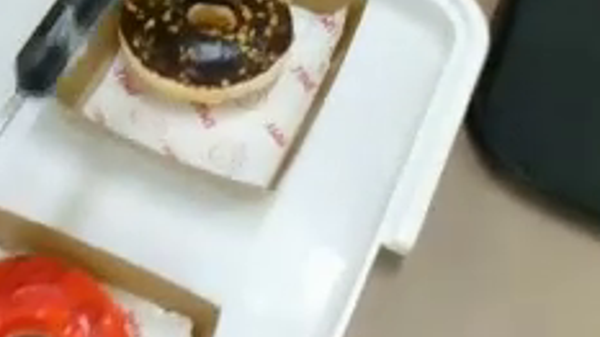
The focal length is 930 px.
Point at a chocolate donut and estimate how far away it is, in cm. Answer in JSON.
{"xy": [207, 29], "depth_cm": 49.3}
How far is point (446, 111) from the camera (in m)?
0.49
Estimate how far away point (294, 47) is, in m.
0.52
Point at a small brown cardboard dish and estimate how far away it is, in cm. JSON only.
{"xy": [6, 230], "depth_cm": 42.5}
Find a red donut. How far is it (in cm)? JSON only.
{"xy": [24, 299], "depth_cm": 39.4}
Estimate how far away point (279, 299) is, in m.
0.45
